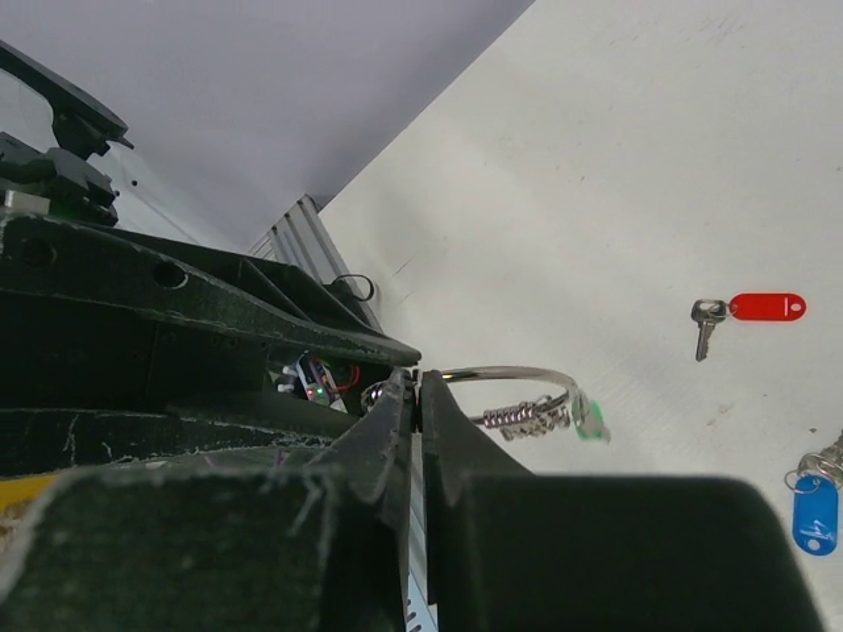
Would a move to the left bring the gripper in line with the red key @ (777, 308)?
No.
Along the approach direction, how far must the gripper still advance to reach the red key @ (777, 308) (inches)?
The approach depth from the fingertips to the red key @ (777, 308) is about 6.7 in.
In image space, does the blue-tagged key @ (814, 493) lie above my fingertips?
No.
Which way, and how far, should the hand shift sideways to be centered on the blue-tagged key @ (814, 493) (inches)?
The side offset from the fingertips to the blue-tagged key @ (814, 493) works out to 10.0 in to the right.
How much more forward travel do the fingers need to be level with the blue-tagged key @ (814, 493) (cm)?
In the pointing direction, the distance still to close between the jaws and the blue-tagged key @ (814, 493) is 4.1 cm.
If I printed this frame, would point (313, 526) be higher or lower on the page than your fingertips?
Point (313, 526) is lower in the frame.
